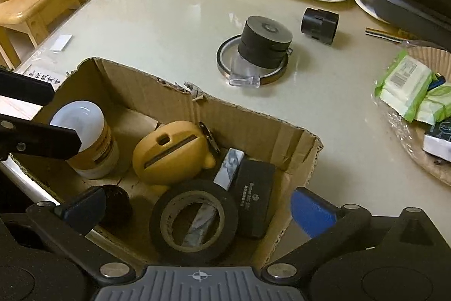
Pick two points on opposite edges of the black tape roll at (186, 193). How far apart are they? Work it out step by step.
True size ≈ 7.1 cm
Edges: (149, 222), (238, 222)
Apparent size = 238 - 149 = 89 px
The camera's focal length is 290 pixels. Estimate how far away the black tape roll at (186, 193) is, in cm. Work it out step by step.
Depth = focal length * true size / apparent size = 290 * 7.1 / 89 = 23.1 cm
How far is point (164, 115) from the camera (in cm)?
28.9
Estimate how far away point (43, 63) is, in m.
0.397
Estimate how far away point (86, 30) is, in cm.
43.5
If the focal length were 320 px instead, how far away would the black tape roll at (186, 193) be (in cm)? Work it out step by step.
Depth = focal length * true size / apparent size = 320 * 7.1 / 89 = 25.5 cm
